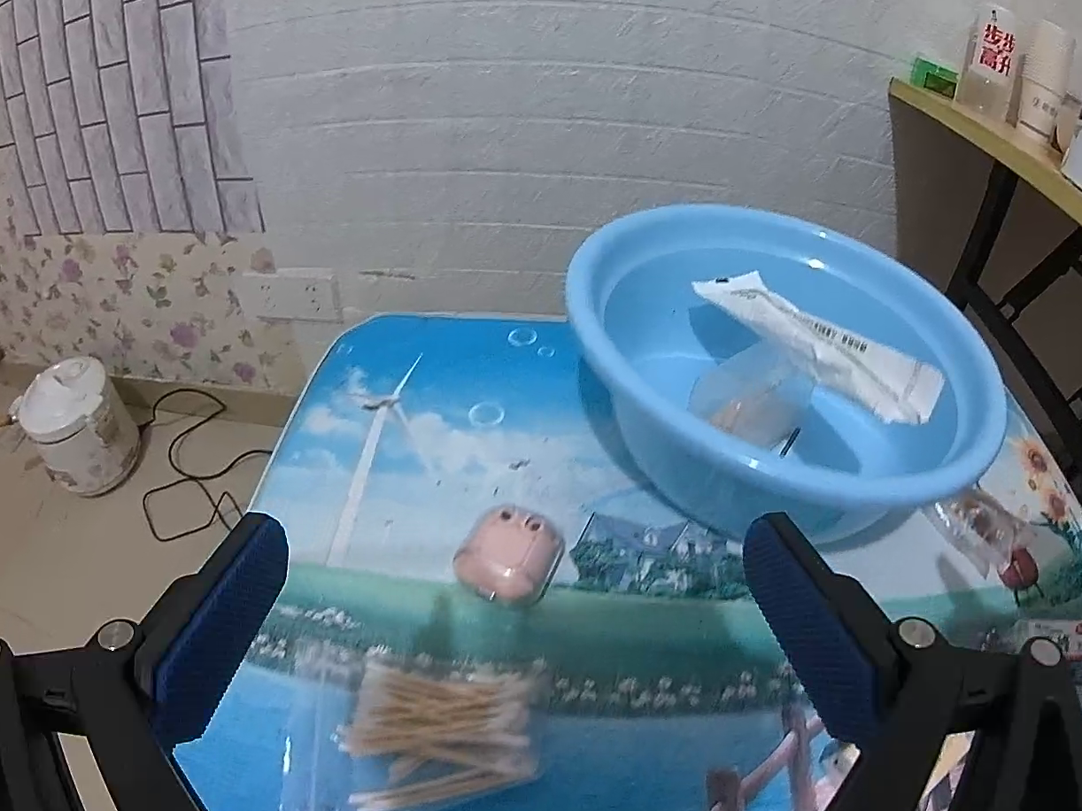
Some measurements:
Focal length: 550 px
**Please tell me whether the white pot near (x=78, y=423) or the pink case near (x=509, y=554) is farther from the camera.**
The white pot

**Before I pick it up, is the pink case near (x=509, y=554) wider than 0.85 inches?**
Yes

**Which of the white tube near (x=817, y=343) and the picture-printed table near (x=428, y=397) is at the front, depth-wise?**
The white tube

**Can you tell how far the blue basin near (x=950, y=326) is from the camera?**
25.8 centimeters

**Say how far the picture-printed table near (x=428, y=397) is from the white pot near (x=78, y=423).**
87.0 centimeters

